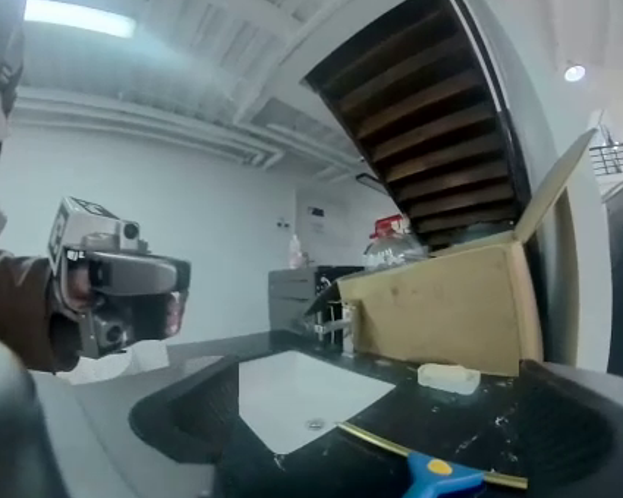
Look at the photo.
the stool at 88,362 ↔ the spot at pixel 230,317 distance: No stool in this image
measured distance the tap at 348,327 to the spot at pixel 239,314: 237.8 centimetres
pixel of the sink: 295,402
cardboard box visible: Yep
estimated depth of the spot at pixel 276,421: 34.1 centimetres
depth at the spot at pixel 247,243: 287.6 centimetres
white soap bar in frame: Yep
